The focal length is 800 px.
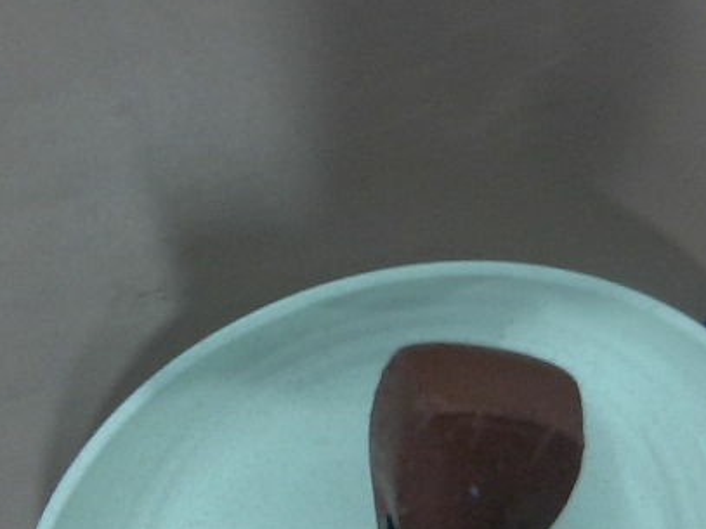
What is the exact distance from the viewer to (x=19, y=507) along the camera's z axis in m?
0.20

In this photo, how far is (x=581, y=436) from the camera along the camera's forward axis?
145 mm

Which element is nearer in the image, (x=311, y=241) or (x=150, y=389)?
(x=150, y=389)

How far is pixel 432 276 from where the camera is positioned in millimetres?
167

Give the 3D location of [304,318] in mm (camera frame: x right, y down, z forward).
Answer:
(-10, 12, 173)

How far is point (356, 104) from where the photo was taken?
0.18 meters

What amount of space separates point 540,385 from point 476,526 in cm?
2.8

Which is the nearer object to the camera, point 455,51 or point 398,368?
point 398,368

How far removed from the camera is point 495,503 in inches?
5.39

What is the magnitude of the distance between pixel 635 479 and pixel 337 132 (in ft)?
0.39

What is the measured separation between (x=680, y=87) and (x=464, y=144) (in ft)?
0.17

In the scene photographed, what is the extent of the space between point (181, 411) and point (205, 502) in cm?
3.0

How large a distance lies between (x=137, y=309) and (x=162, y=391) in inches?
1.12

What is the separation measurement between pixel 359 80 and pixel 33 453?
4.63 inches

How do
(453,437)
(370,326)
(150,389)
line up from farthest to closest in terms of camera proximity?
(370,326)
(150,389)
(453,437)

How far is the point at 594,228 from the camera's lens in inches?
7.53

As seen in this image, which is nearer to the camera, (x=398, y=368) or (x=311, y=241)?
(x=398, y=368)

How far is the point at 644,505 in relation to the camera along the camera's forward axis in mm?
210

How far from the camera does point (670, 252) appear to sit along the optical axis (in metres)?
0.20

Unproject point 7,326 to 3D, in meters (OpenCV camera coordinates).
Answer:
(-0.078, 0.014, 0.187)

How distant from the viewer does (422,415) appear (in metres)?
0.14

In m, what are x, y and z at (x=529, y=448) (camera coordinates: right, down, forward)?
(0.031, 0.032, 0.139)

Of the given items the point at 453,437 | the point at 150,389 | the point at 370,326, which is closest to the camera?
the point at 453,437
